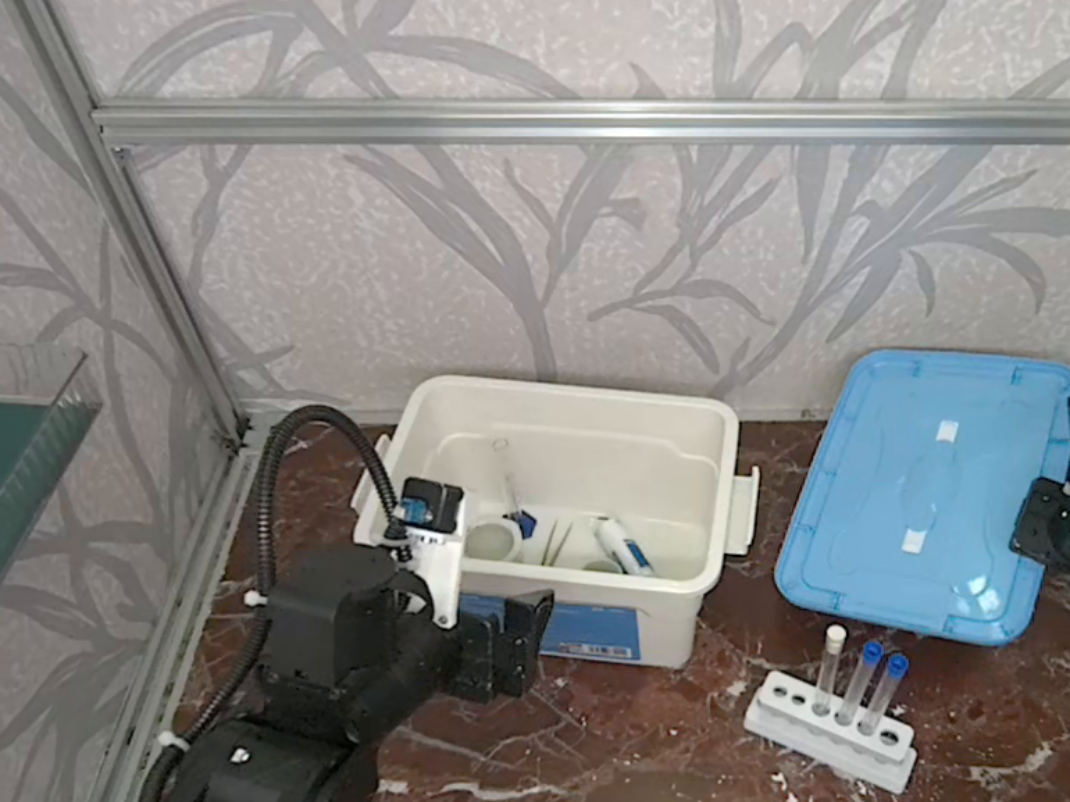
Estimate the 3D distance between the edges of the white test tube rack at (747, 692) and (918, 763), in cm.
16.5
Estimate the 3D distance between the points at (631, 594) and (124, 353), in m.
0.623
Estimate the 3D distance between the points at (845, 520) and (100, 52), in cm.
82.8
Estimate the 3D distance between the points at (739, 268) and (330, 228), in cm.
44.3
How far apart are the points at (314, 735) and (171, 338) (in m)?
0.751
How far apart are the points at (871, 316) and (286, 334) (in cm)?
68.3
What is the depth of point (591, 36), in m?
0.935
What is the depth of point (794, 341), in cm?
121.5
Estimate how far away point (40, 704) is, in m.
0.929
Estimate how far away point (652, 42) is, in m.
0.939
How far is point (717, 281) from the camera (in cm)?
114.6
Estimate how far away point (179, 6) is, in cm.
90.5
